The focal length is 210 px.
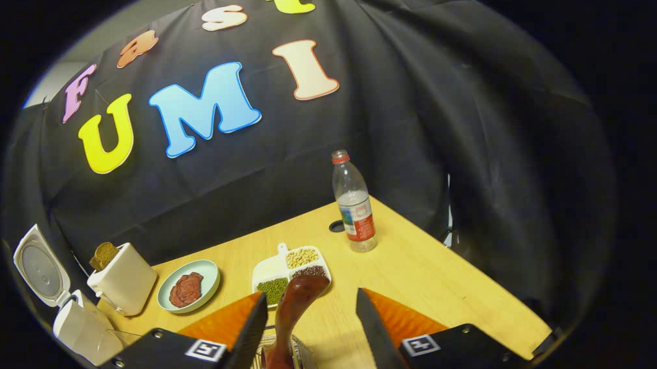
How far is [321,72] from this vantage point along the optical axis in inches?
26.31

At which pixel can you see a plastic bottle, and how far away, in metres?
(353, 203), 0.356 metres

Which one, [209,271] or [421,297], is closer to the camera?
[421,297]

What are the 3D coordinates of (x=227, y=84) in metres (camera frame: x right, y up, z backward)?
(-0.342, 0.415, -0.596)

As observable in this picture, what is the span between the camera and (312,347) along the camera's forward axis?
7.97 inches

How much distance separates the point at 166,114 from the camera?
0.54 meters

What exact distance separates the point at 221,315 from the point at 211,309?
13.51 inches

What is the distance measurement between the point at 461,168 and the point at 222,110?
81.5cm

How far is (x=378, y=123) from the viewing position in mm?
714

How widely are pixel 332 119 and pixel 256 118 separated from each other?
0.27 metres

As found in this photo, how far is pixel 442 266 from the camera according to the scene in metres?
0.29

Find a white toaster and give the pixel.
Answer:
(122, 277)

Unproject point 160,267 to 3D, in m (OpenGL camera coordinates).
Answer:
(-0.598, -0.324, -0.504)

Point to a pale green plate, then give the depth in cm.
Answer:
(210, 274), 40.3 cm

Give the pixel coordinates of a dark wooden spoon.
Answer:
(290, 319)

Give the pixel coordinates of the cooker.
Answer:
(80, 329)

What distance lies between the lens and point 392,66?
2.025ft

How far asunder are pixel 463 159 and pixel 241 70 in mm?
812

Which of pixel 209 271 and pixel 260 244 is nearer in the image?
pixel 209 271

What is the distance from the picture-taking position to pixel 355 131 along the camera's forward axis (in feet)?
2.43

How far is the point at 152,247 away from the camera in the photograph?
599 mm

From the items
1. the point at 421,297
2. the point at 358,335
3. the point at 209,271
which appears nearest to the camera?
the point at 358,335
